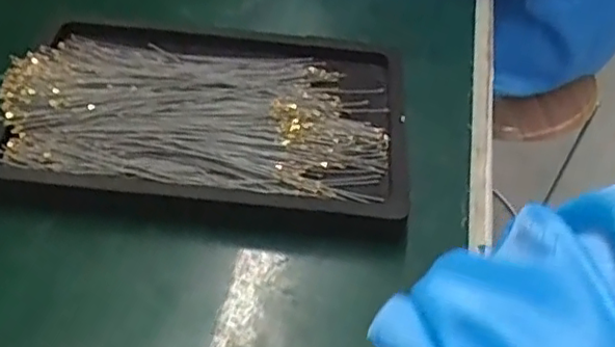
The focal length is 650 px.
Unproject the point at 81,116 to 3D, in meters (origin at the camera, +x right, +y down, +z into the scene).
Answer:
(-0.138, -0.035, 0.396)

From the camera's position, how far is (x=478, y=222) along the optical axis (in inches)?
15.63

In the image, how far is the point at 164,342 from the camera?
32.8 cm

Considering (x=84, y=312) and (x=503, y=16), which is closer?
(x=84, y=312)

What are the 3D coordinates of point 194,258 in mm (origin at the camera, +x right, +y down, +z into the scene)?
(-63, 47, 364)

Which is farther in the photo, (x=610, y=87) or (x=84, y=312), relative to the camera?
(x=610, y=87)

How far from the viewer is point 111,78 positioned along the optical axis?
0.415 meters

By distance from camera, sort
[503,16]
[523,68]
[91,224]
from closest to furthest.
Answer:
[91,224], [503,16], [523,68]

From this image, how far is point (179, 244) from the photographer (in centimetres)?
36.9

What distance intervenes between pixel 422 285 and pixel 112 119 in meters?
0.231

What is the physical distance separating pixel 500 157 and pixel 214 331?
1.361 metres

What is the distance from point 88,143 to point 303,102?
137 mm

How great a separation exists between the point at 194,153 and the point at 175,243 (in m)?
0.055

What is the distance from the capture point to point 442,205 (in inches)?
15.90

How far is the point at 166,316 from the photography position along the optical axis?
13.33 inches

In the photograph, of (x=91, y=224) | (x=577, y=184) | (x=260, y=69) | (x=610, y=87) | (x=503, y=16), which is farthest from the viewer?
(x=577, y=184)

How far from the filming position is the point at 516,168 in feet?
5.321

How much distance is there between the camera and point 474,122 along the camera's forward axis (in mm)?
472

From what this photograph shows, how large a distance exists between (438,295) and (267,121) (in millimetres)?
204

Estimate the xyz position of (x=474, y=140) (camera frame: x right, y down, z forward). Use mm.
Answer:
(116, -23, 452)

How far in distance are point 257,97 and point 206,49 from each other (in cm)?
6.4

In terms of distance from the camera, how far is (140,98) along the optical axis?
40.5 cm

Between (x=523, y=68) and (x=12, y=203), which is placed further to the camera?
(x=523, y=68)
